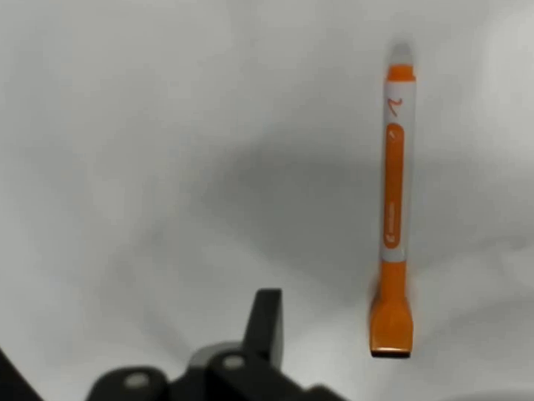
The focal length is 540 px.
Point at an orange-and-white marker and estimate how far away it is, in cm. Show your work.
Pixel: (394, 187)
Opposite edges: (390, 357), (394, 44)
Apparent span = √((394 - 390)² + (357 - 44)²) = 313 px
Real span ≈ 12.9 cm
Depth = focal length × real span / apparent span = 540 × 12.9 / 313 = 22.3 cm
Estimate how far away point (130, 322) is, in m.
0.244
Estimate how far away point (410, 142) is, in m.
0.207
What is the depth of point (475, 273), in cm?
22.8
